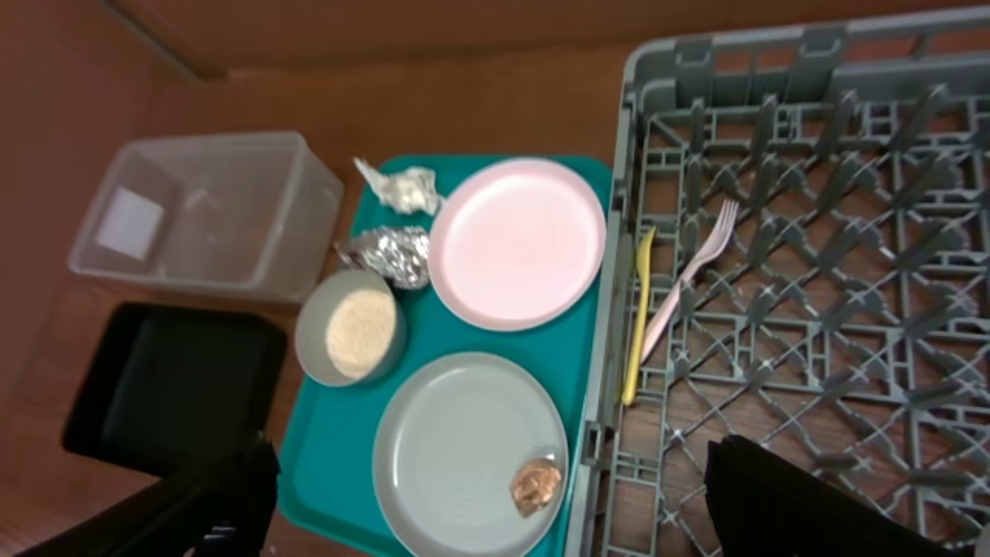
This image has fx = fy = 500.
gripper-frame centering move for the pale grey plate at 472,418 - 1 inch to the left, 10 inches down
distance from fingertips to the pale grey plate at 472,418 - 15 inches
